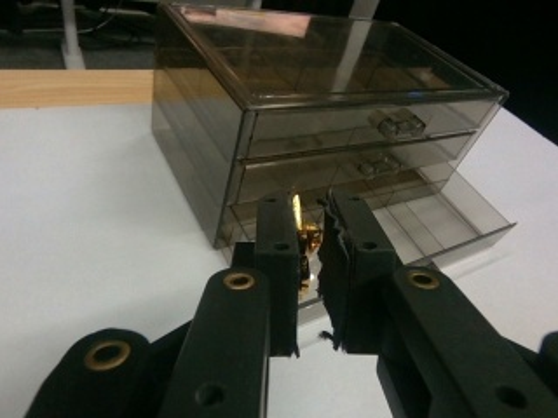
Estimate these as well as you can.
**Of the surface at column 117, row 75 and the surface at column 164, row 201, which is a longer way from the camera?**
The surface at column 117, row 75.

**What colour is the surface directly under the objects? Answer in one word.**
White

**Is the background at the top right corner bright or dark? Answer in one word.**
Dark

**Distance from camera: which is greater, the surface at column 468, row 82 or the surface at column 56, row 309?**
The surface at column 468, row 82.

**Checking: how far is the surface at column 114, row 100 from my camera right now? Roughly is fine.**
Around 356mm.

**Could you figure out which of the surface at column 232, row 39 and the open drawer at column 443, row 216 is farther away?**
The open drawer at column 443, row 216.

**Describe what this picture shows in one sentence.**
A black gripper holds a small shiny gold-coloured item in front of a smoky, see-through set of drawers whose lowest drawer is pulled out.

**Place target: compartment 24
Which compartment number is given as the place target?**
Compartment 24

